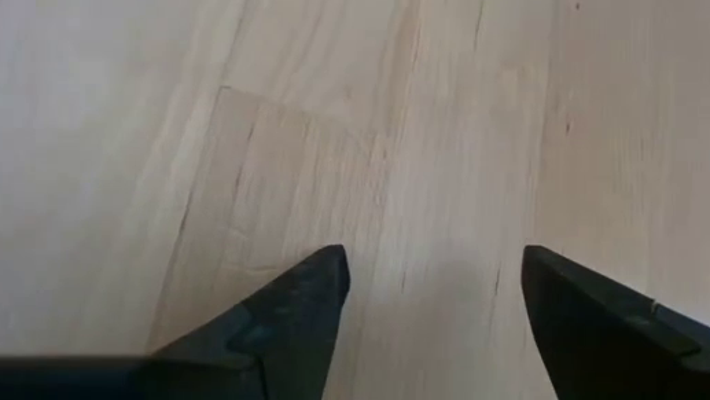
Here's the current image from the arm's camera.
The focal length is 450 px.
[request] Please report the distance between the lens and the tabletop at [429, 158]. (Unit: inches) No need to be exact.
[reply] 5 in
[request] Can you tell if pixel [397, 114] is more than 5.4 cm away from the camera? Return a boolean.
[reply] True
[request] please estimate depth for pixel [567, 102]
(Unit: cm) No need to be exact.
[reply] 14 cm
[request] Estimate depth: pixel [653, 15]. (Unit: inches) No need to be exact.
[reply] 6 in
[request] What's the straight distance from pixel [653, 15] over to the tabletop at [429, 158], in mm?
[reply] 114 mm
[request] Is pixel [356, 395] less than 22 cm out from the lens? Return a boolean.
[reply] True
